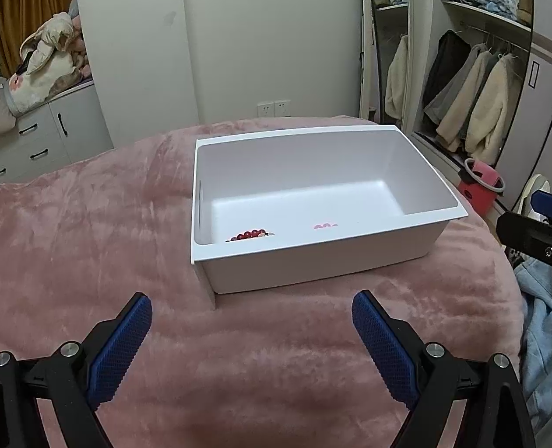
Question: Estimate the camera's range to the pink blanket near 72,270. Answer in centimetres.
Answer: 28.7 cm

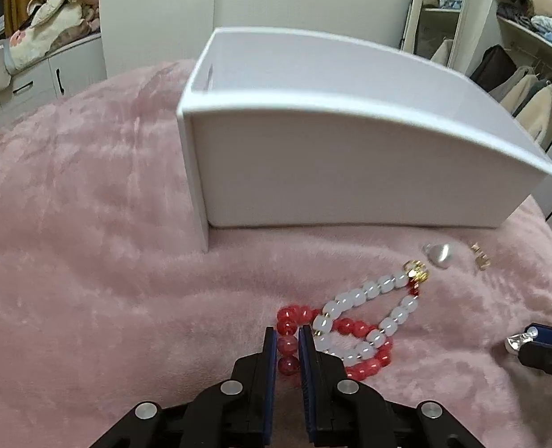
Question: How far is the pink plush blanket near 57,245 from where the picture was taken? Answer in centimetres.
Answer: 15.6 cm

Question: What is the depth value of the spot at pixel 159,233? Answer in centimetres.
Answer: 17.4 cm

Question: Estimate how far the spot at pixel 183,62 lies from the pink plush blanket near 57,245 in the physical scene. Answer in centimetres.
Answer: 36.8 cm

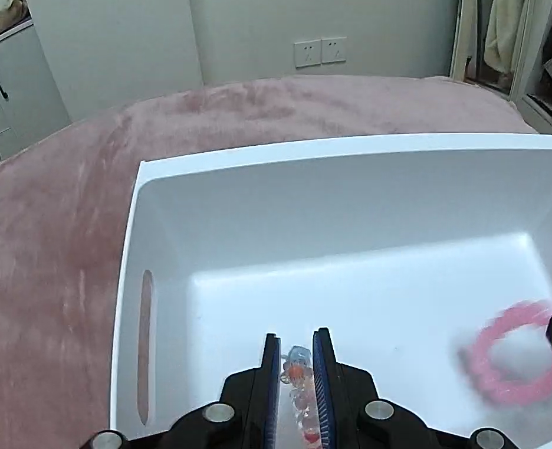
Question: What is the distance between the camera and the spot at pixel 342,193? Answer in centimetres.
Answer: 20.2 cm

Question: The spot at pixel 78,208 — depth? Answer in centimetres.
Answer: 29.7 cm

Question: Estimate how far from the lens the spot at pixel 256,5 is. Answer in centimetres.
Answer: 89.1 cm

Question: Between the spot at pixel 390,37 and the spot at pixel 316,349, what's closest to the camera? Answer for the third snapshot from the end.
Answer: the spot at pixel 316,349

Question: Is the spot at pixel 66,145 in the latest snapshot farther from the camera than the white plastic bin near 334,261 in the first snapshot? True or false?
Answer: true

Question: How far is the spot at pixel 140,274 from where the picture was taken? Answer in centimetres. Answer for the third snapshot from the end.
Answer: 29.7 cm

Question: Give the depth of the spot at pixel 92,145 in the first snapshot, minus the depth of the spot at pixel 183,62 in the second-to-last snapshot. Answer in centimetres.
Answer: 76.3 cm

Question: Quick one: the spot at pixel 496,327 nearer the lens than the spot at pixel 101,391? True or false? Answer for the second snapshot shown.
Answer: false

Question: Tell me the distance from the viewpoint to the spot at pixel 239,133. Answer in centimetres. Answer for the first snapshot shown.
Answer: 51.5 cm

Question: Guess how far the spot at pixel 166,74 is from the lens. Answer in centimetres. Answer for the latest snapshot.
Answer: 85.8 cm

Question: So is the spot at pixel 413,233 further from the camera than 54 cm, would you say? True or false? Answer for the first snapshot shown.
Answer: false

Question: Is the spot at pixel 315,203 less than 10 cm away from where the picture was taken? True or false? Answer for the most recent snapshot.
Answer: false

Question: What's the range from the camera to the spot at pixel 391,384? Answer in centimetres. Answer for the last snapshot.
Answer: 20.1 cm

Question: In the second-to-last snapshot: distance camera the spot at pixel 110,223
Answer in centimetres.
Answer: 17.3 cm

